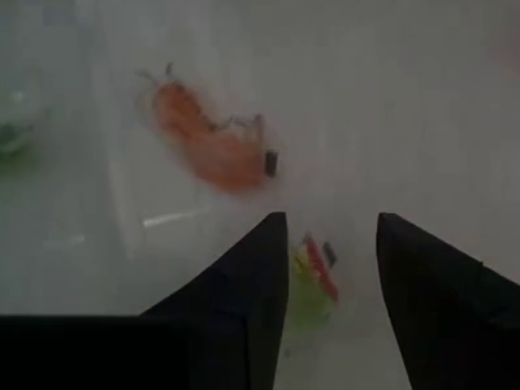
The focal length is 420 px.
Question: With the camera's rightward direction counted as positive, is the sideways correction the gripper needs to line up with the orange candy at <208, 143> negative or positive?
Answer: negative

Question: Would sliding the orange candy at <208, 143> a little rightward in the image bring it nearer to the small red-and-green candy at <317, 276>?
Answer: yes

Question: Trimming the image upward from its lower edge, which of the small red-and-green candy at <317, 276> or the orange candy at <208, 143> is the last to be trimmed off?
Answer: the orange candy

